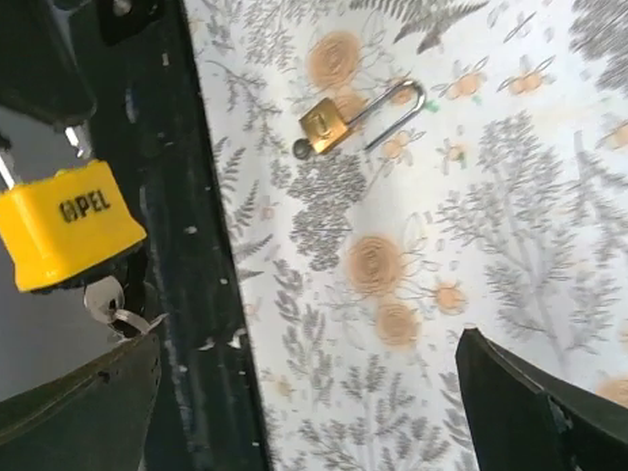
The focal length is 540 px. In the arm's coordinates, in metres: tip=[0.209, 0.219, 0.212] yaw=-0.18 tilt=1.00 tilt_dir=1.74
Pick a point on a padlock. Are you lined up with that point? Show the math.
Padlock: pixel (64, 224)
Going straight down, the gripper lands at: (465, 322)
Error right in the picture ≈ -0.089 m
Error up in the picture ≈ 0.038 m
Picture right, in the arm's axes = (cos(yaw), sin(yaw)) = (cos(-0.18), sin(-0.18)) = (0.984, -0.179)
Picture up, in the arm's axes = (-sin(yaw), cos(yaw)) = (0.179, 0.984)
Move = error right * picture right + error up * picture up = -0.089 * (0.984, -0.179) + 0.038 * (0.179, 0.984) = (-0.081, 0.053) m
New position = tip + move = (0.209, 0.219) + (-0.081, 0.053) = (0.128, 0.272) m
Length of the move = sqrt((-0.081)^2 + 0.053^2) = 0.097 m
Lined up (within 0.02 m)? 0.097 >= 0.02, so no
